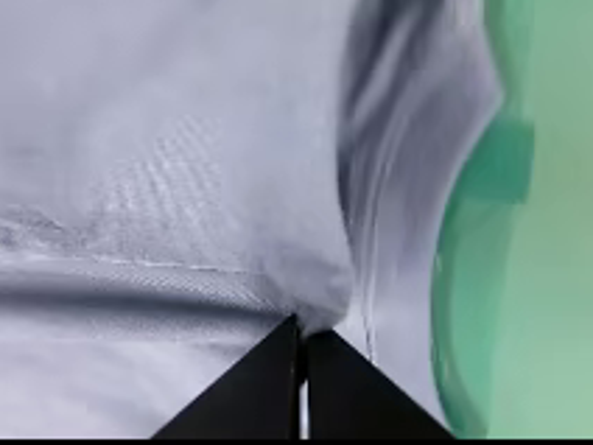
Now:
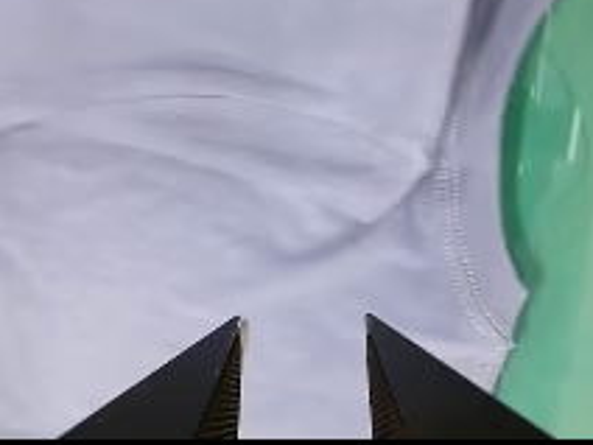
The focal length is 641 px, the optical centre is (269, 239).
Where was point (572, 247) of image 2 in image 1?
[522, 403]
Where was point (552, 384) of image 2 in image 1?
out of view
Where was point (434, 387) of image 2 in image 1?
on the gripper
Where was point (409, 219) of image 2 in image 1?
hidden
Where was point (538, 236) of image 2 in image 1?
[482, 393]
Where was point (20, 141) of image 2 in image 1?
out of view
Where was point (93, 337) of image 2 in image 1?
out of view
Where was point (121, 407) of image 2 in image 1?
on the gripper
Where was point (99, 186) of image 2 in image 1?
out of view
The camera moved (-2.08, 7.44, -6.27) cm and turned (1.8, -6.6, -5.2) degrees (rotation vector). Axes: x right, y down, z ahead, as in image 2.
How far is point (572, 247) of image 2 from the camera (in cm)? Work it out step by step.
In image 1: (522, 403)
Lens distortion: small
Corrected for the turn = (522, 403) rotated by (-1.8, 6.6, 5.2) degrees = (596, 461)
Shift in y = 461 − 247 = 214 px
Pixels from centre = 461 − 239 = 222 px
Depth = (focal length × move down − pixels from centre × move ahead) ÷ shift = (641 × 7.44 − 222 × (-6.27)) ÷ 214 = (4769.04 − (-1391.94)) ÷ 214 = 6160.98 ÷ 214 = 28.8 cm
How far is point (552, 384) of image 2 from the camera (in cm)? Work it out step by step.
In image 1: out of view, so can't triangulate
Depth by eye ≈ 31.1 cm
